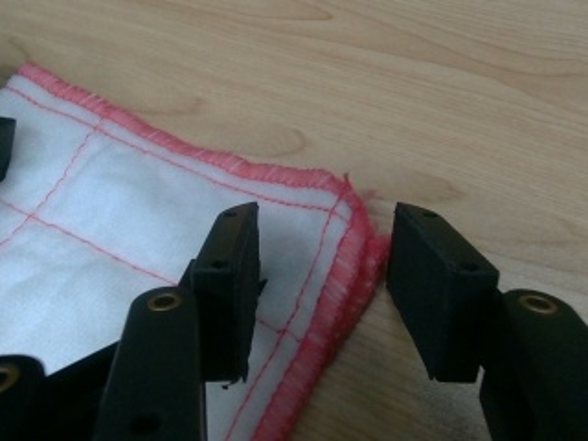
Operator: Depth to the spot at (388,280), please.
Options: 10.8 cm | 21.4 cm
Robot: 10.8 cm
Operator: How much farther from the camera is the spot at (329,120) than the spot at (79,230)?
Options: 3.5 cm | 11.9 cm | 21.9 cm | 6.4 cm
Robot: 3.5 cm
Operator: Please give distance of the spot at (329,120) from the spot at (313,353).
Options: 3.7 cm | 7.8 cm | 1.8 cm | 16.2 cm
Robot: 7.8 cm
Operator: Which one is deeper in the image, the spot at (70,339) or the spot at (179,89)?
Options: the spot at (70,339) | the spot at (179,89)
Robot: the spot at (179,89)
Operator: What distance separates the spot at (313,353) from the camera?
Options: 5.0 cm | 10.0 cm
Robot: 10.0 cm
Operator: The spot at (388,280) from the spot at (79,230), distance?
Options: 12.9 cm | 8.3 cm
Robot: 8.3 cm
